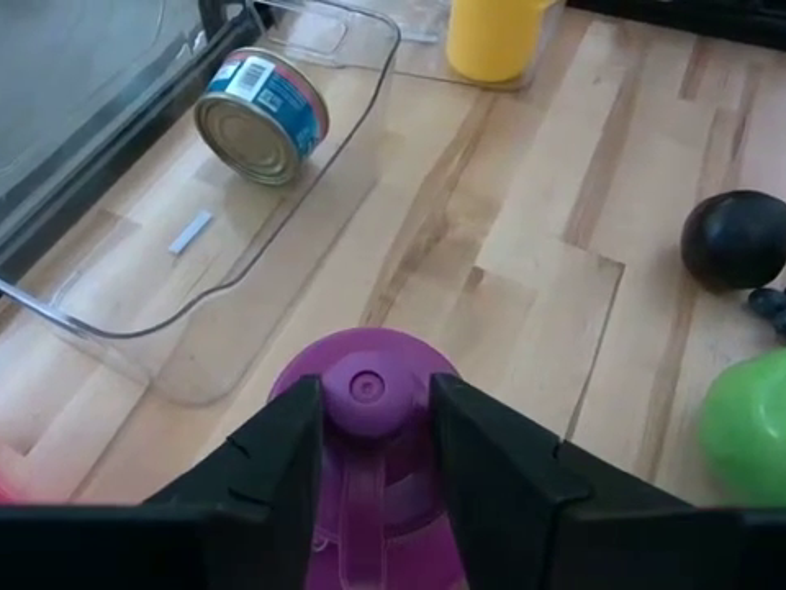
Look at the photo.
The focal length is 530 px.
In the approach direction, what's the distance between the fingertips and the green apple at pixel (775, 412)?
~3.9 in

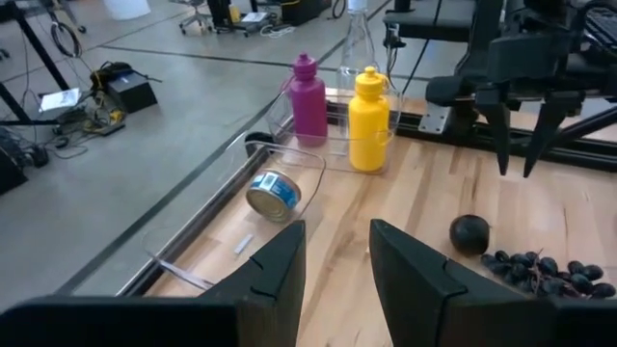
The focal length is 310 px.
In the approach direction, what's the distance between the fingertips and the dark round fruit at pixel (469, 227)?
~11.3 in

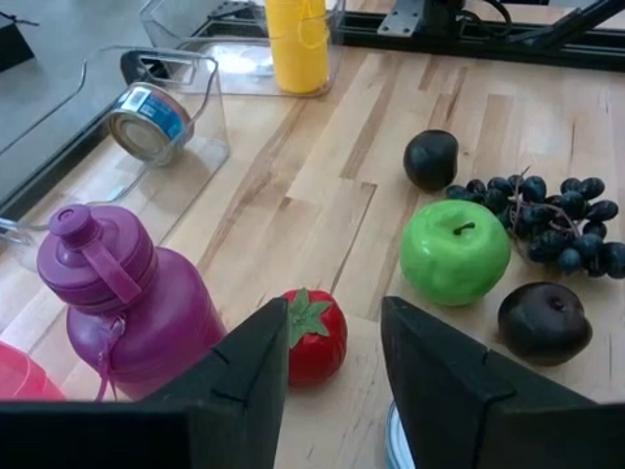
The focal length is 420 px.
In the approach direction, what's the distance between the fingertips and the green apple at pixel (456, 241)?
~7.3 in

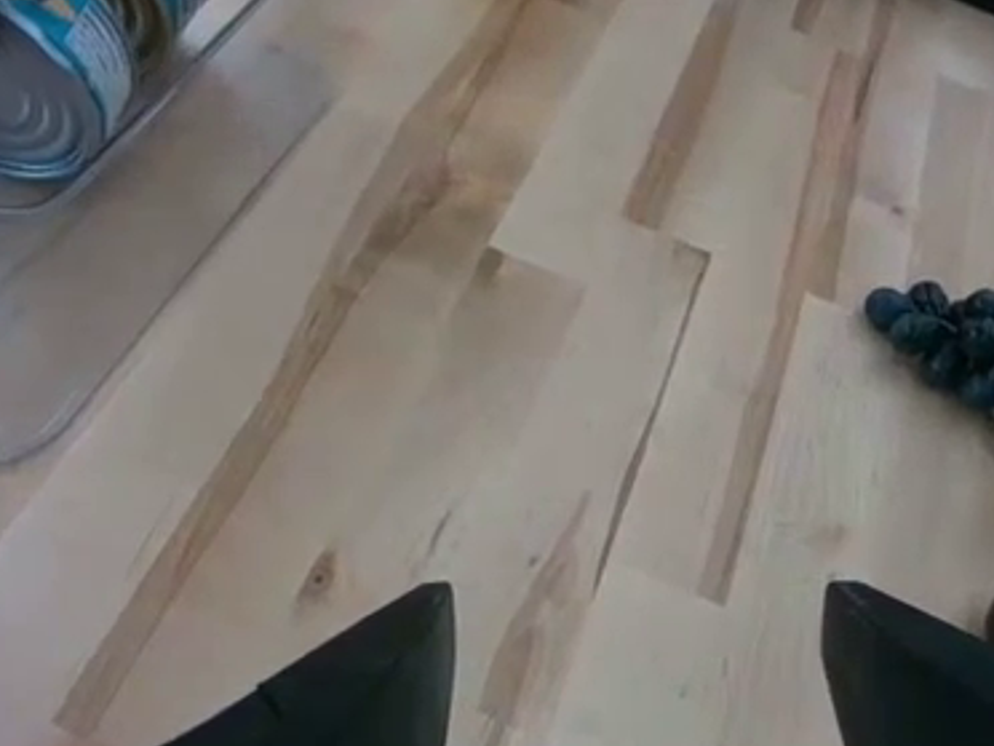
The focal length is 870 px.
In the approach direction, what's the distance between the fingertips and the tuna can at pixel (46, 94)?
~8.1 in

